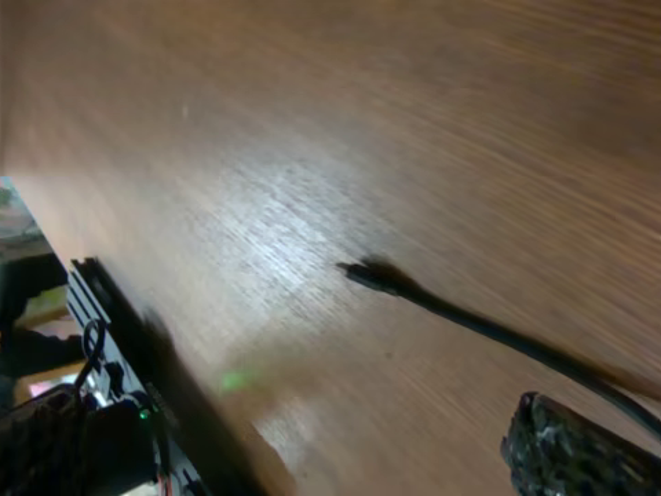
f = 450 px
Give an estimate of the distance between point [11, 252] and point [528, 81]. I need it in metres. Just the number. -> 2.326
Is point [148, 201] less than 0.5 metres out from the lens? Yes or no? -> yes
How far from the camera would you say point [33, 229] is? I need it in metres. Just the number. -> 2.088
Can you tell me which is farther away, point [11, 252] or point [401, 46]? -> point [11, 252]
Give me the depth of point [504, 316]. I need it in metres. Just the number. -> 0.173
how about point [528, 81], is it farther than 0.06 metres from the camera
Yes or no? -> yes
